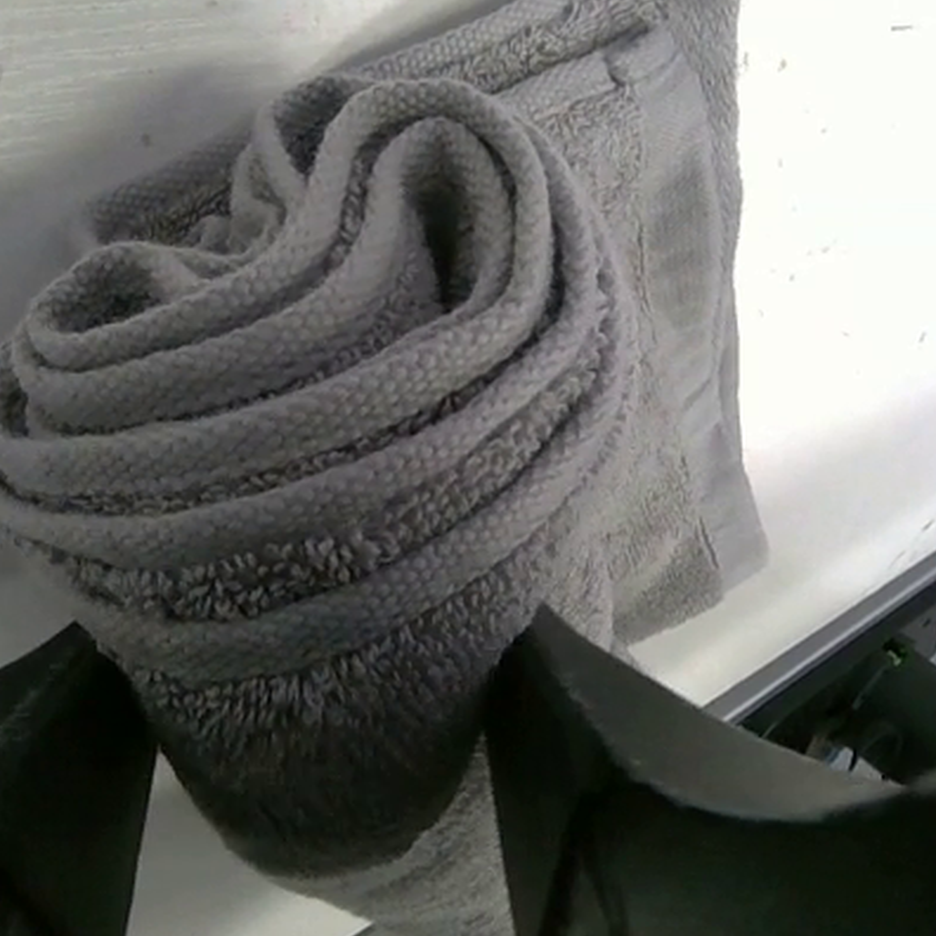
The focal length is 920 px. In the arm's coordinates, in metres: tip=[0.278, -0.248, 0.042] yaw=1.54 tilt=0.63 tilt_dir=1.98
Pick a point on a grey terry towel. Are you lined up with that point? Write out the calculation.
Grey terry towel: pixel (374, 386)
Where the gripper would land if it went straight down: (231, 470)
Offset right in the picture ≈ -0.012 m, ignoring height (the point only appears right of the landing spot because of the viewpoint)
Offset up in the picture ≈ 0.055 m
Picture right, in the arm's axes = (cos(yaw), sin(yaw)) = (cos(1.54), sin(1.54)) = (0.031, 1.000)
Picture up, in the arm's axes = (-sin(yaw), cos(yaw)) = (-1.000, 0.031)
Move = offset right × picture right + offset up × picture up = -0.012 × (0.031, 1.000) + 0.055 × (-1.000, 0.031) = (-0.055, -0.010) m
Target = tip + move = (0.278, -0.248) + (-0.055, -0.010) = (0.223, -0.258) m
Distance to move = √((-0.055)² + (-0.010)²) = 0.056 m
Lined up (within 0.02 m)? 0.056 ≥ 0.02, so no
